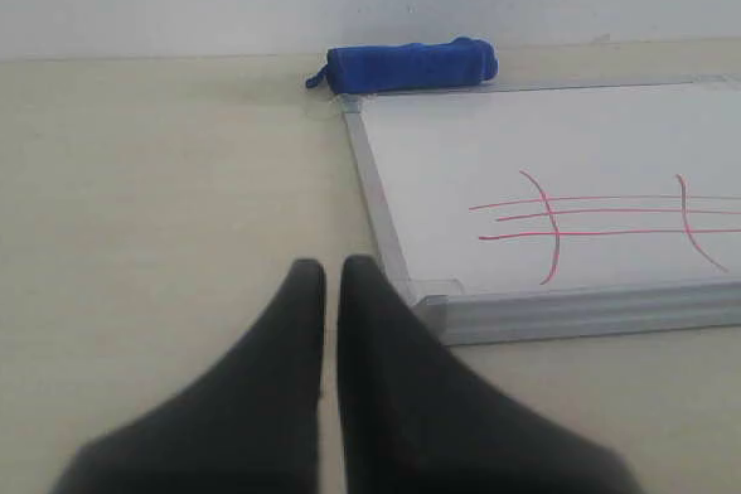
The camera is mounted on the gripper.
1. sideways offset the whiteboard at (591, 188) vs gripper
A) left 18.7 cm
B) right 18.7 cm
B
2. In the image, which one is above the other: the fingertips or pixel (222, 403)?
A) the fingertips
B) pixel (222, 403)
A
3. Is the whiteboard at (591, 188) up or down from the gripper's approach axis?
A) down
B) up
A
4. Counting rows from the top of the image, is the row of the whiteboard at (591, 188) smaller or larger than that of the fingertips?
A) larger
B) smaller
B
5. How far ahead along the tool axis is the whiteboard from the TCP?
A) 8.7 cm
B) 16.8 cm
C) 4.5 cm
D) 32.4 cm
D
